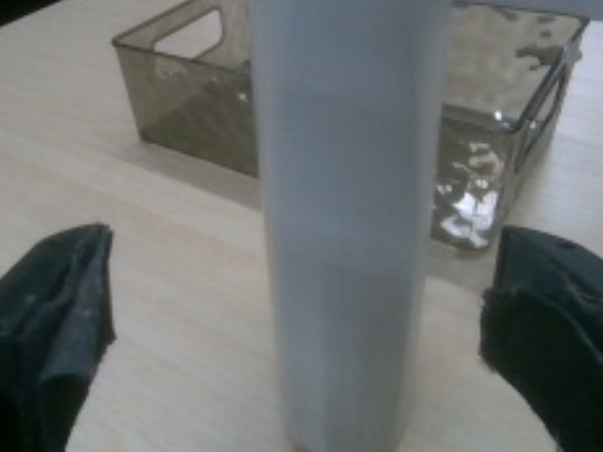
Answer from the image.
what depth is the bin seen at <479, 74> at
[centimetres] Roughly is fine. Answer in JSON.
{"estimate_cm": 41}
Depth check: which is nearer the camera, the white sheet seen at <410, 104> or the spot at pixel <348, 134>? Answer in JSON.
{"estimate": null}
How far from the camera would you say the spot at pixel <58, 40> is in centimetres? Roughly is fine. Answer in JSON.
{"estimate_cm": 57}
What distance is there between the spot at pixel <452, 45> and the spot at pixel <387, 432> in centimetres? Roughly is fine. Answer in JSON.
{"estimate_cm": 29}
